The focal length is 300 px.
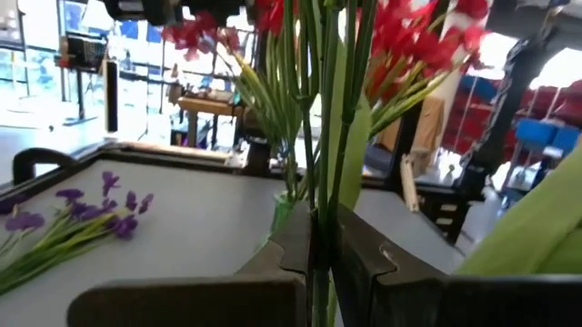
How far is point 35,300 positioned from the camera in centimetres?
28.5

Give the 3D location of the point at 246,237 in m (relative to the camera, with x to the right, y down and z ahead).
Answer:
(-0.074, 0.112, 0.461)

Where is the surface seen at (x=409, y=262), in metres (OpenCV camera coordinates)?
(0.025, 0.021, 0.063)

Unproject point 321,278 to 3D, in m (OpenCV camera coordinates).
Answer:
(0.009, 0.036, 0.095)

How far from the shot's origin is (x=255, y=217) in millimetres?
529

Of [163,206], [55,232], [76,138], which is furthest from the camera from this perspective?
[76,138]

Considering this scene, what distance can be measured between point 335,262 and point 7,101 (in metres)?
4.872

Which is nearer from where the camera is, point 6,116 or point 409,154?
point 409,154

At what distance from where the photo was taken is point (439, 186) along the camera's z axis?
847mm

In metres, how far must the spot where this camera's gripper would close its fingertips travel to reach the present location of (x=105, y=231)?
0.402

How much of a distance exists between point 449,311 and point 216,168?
0.715 m

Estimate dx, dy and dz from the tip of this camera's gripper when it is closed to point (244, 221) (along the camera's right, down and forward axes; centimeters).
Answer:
(-9.6, 7.6, 39.8)

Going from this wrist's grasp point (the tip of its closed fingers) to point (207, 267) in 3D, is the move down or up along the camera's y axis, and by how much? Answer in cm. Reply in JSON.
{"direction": "down", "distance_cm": 11.1}

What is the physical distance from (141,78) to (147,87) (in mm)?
120

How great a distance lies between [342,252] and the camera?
78 millimetres

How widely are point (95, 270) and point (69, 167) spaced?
332 mm

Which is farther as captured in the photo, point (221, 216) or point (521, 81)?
point (521, 81)

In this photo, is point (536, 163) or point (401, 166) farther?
point (536, 163)

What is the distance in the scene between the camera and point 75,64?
130.82 inches

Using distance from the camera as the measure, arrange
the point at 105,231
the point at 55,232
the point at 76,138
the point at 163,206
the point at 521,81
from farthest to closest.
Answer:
1. the point at 76,138
2. the point at 521,81
3. the point at 163,206
4. the point at 105,231
5. the point at 55,232

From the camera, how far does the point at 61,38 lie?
10.596ft

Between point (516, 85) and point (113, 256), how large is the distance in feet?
2.987

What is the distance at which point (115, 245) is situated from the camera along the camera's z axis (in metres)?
0.389

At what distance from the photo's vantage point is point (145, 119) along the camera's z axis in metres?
3.593

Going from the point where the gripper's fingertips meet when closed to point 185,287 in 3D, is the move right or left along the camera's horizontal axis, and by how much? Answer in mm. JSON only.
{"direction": "left", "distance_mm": 23}

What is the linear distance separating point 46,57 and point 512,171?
18.609 ft

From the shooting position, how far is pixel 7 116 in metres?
3.381
